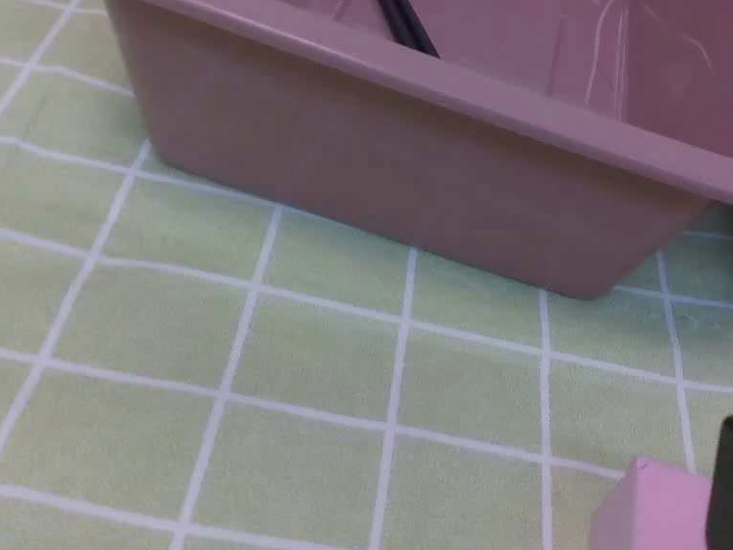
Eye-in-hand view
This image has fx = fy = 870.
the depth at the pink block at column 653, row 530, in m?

0.206m

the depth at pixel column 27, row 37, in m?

0.334m

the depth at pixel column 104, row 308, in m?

0.261m

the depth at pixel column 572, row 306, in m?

0.299m

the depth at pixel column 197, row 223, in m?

0.290m

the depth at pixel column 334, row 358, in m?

0.265m

